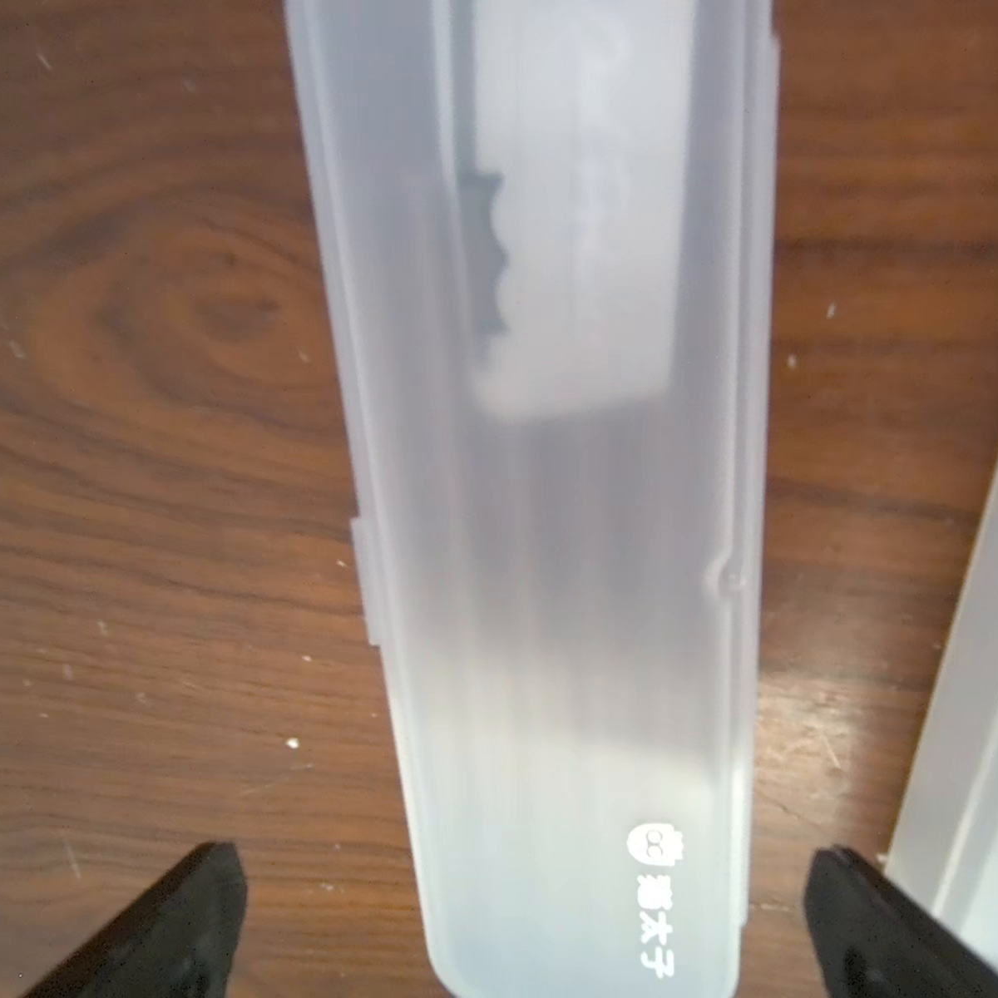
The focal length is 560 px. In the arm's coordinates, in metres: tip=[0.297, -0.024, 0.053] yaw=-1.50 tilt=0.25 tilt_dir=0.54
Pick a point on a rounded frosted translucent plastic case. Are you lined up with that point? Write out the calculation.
Rounded frosted translucent plastic case: pixel (550, 432)
Going straight down, the gripper lands at: (549, 711)
Gap right in the picture ~ 0.000 m
Gap up in the picture ~ 0.063 m
Picture right, in the arm's axes = (cos(yaw), sin(yaw)) = (cos(-1.50), sin(-1.50)) = (0.071, -0.997)
Picture up, in the arm's axes = (-sin(yaw), cos(yaw)) = (0.997, 0.071)
Move = gap right * picture right + gap up * picture up = 0.000 * (0.071, -0.997) + 0.063 * (0.997, 0.071) = (0.063, 0.004) m
Goal = tip + move = (0.297, -0.024) + (0.063, 0.004) = (0.360, -0.020) m
Length of the move = sqrt(0.063**2 + 0.004**2) = 0.063 m
Lined up (within 0.02 m)? 0.063 >= 0.02, so no
